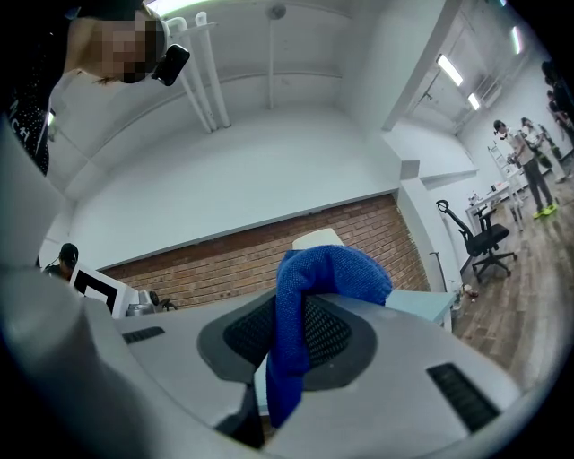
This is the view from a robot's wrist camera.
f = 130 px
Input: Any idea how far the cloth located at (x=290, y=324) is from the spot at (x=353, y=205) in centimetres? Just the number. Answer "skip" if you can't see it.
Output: 137.3
